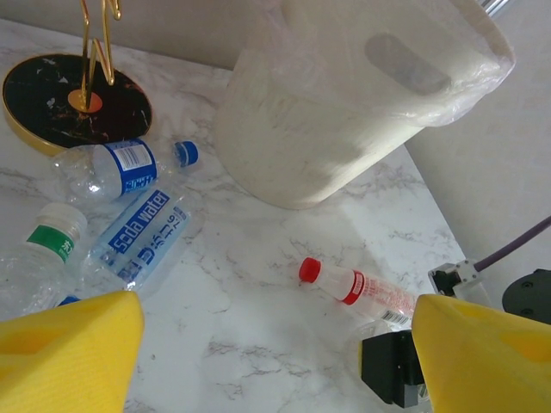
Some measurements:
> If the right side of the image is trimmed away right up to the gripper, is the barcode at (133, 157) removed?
no
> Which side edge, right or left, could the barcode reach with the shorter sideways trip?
left
